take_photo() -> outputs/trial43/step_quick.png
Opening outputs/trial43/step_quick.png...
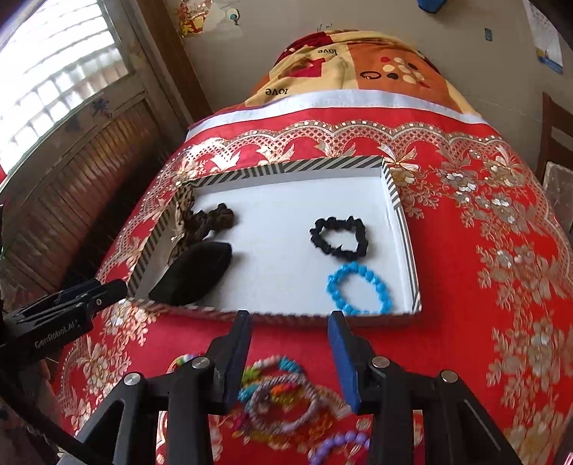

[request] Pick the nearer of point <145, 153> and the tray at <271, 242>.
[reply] Of point <145, 153> and the tray at <271, 242>, the camera is closer to the tray at <271, 242>.
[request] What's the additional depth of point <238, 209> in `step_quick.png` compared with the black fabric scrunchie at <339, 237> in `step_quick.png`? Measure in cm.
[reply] The distance from the camera to point <238, 209> in `step_quick.png` minus the distance to the black fabric scrunchie at <339, 237> in `step_quick.png` comes out to 7.7 cm.
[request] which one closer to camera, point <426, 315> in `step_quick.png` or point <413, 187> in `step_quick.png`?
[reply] Out of point <426, 315> in `step_quick.png` and point <413, 187> in `step_quick.png`, closest to the camera is point <426, 315> in `step_quick.png`.
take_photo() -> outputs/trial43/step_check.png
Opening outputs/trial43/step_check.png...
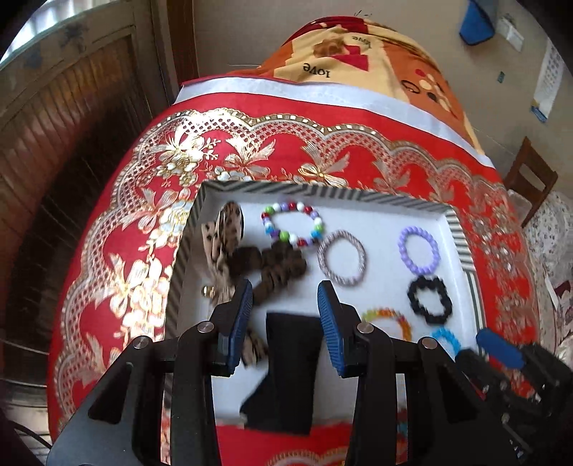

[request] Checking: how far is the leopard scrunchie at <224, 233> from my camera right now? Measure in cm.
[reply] By my estimate, the leopard scrunchie at <224, 233> is 18.2 cm from the camera.
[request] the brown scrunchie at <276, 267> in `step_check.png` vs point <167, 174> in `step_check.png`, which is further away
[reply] Given the brown scrunchie at <276, 267> in `step_check.png` and point <167, 174> in `step_check.png`, the farther one from the lens is point <167, 174> in `step_check.png`.
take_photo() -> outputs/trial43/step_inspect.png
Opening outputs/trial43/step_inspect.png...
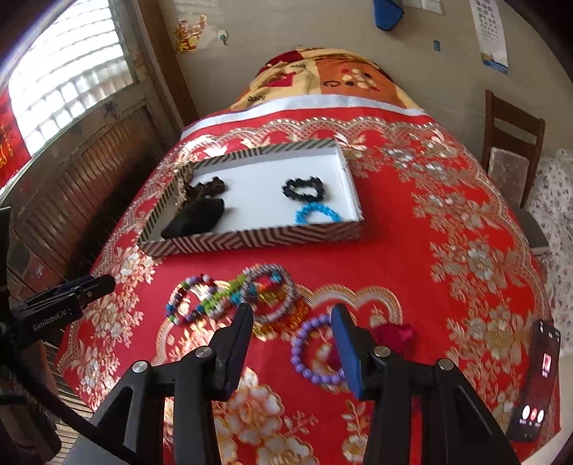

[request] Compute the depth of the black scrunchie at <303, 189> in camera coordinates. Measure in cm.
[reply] The black scrunchie at <303, 189> appears at a camera distance of 34.0 cm.
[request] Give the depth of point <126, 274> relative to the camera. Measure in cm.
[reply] The depth of point <126, 274> is 30.9 cm.
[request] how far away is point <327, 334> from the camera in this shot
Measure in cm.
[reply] The camera sees point <327, 334> at a depth of 20.7 cm.
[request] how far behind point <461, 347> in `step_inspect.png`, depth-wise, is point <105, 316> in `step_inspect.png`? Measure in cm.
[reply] Compared with point <461, 347> in `step_inspect.png`, point <105, 316> in `step_inspect.png` is farther from the lens by 10.2 cm.
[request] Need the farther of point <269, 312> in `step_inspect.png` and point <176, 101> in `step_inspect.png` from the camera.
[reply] Of point <269, 312> in `step_inspect.png` and point <176, 101> in `step_inspect.png`, the camera is farther from point <176, 101> in `step_inspect.png`.
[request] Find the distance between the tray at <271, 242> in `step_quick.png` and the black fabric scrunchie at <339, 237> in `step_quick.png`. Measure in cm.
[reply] Going straight from the tray at <271, 242> in `step_quick.png` to the black fabric scrunchie at <339, 237> in `step_quick.png` covers 8.1 cm.
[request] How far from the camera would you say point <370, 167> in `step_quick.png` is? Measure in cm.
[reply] Point <370, 167> in `step_quick.png` is at a depth of 31.4 cm.
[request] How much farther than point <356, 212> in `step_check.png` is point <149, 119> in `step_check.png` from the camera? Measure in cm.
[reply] From the viewpoint, point <149, 119> in `step_check.png` is farther than point <356, 212> in `step_check.png` by approximately 19.7 cm.
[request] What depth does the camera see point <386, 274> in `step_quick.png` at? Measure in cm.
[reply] Point <386, 274> in `step_quick.png` has a depth from the camera of 22.1 cm.
